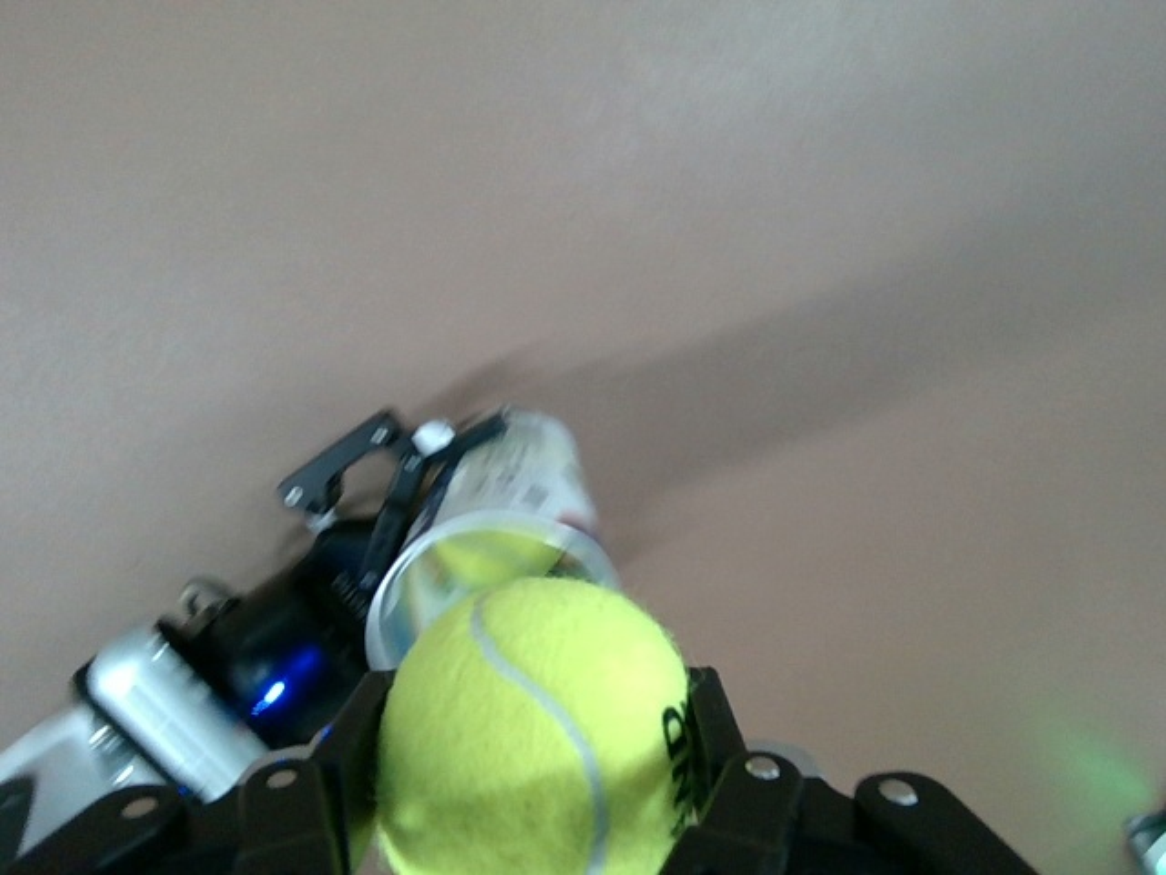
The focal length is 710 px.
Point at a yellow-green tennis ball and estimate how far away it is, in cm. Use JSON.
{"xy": [480, 560], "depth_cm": 23.5}
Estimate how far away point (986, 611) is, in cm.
47.2
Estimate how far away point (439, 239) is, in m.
0.377
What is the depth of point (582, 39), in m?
0.357
